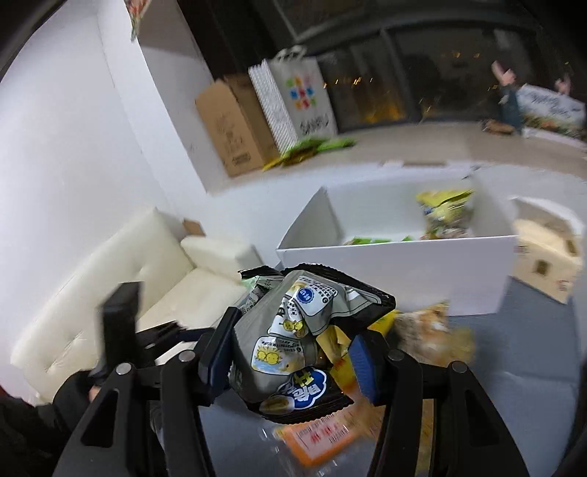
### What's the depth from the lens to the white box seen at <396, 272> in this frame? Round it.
22 centimeters.

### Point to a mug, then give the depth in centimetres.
I can't spot any mug.

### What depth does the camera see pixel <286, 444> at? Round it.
18 centimeters.

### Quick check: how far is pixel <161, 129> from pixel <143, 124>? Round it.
22 centimeters.

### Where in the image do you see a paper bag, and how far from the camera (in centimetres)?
<294, 99>, 71 centimeters

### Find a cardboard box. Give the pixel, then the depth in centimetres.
<235, 125>, 73 centimeters

